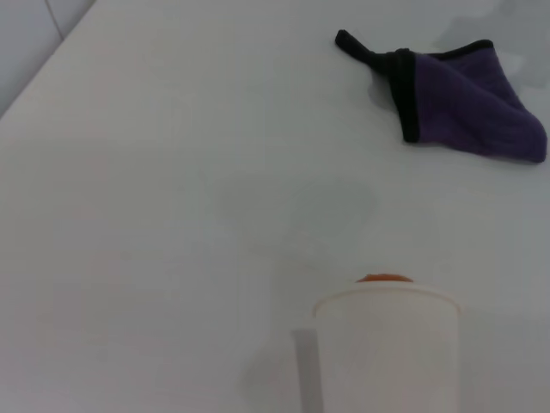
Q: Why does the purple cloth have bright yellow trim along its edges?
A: The trim on the purple cloth is black rather than bright yellow.
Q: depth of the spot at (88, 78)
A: 0.455 m
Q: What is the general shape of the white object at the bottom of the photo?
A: It has a roughly cylindrical shape, with a curved top edge.
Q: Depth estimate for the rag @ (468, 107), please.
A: 0.371 m
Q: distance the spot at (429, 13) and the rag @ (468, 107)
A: 0.155 m
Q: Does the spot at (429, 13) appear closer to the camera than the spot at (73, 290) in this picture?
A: no
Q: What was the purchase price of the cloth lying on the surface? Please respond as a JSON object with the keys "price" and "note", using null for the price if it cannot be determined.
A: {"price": null, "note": "The purchase price of the cloth cannot be determined from the photo."}
